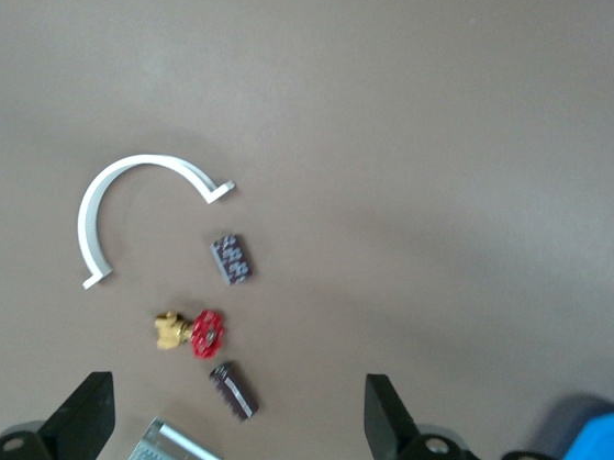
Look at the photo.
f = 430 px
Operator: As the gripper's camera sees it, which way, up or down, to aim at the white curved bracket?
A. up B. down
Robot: A.
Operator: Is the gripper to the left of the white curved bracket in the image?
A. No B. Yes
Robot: A.
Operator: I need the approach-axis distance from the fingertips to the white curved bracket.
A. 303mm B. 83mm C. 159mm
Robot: A.
